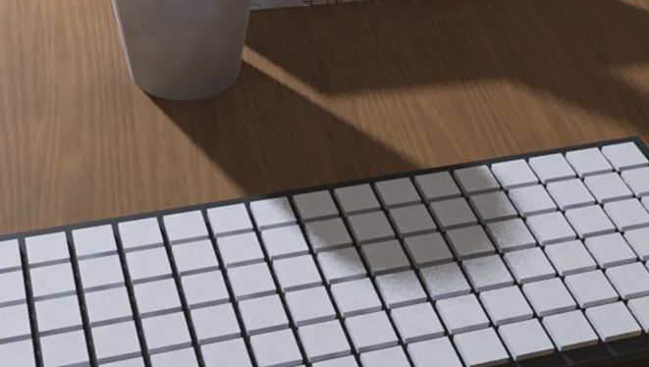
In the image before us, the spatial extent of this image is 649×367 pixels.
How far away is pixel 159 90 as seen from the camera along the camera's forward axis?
58.2 cm

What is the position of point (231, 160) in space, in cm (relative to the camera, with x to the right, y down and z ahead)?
(-4.4, -1.1, 54.8)

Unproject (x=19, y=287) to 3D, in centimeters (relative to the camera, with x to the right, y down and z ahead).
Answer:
(-11.9, 4.0, 45.3)

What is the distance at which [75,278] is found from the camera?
1.519ft

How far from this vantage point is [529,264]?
477 mm

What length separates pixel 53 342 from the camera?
0.432 m

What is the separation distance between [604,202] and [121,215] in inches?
8.49

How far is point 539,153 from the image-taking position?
1.774ft

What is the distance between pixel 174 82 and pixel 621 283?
9.48 inches

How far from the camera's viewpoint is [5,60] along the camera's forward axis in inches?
23.80

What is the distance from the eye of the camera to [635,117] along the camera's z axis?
1.941ft

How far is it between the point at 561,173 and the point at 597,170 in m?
0.018

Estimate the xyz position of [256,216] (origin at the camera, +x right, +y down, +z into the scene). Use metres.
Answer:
(-0.029, 0.014, 0.492)

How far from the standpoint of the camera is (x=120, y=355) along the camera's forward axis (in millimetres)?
429

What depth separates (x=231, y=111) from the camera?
0.579 m
